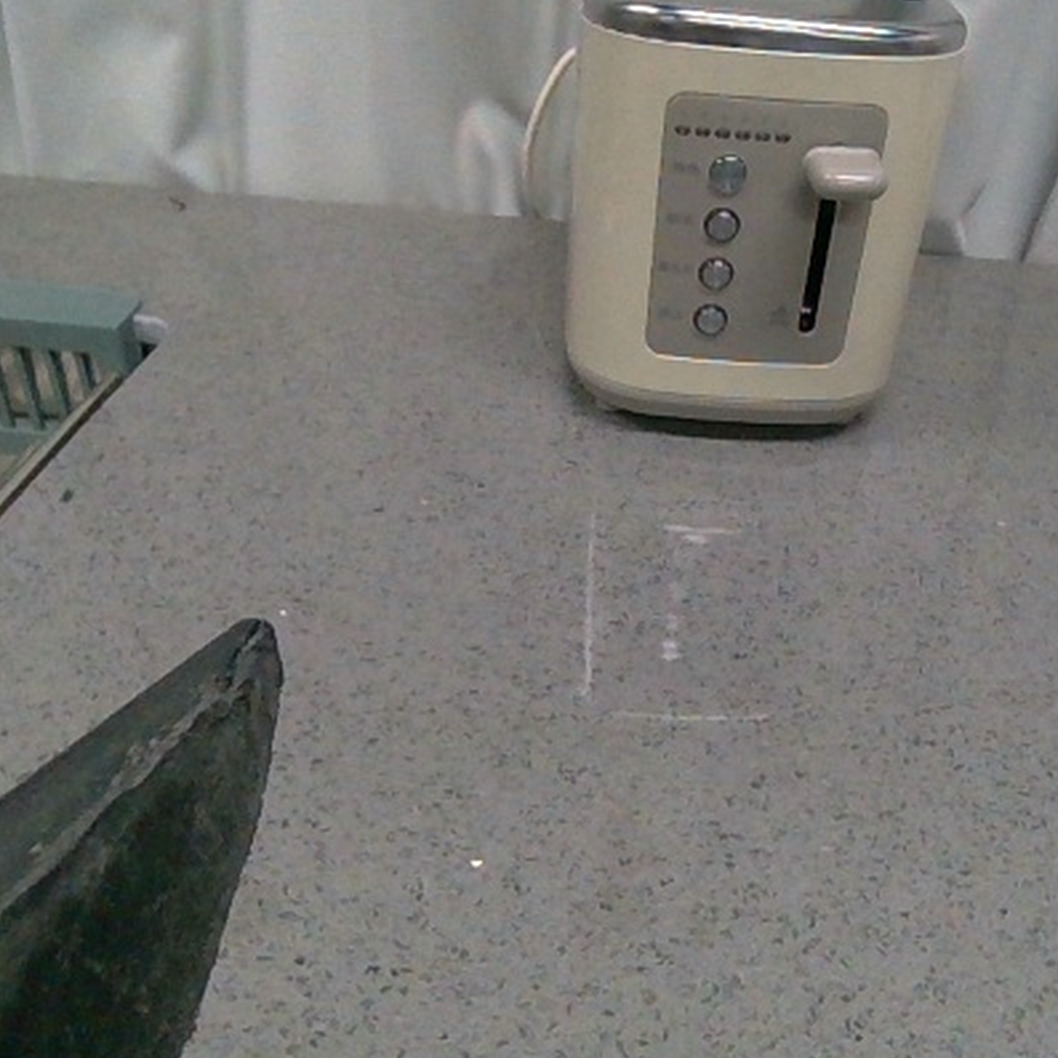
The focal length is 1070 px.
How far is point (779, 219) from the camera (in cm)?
42.6
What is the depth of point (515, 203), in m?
0.719
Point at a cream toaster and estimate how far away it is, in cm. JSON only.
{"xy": [763, 73], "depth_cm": 39.8}
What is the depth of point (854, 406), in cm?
48.4
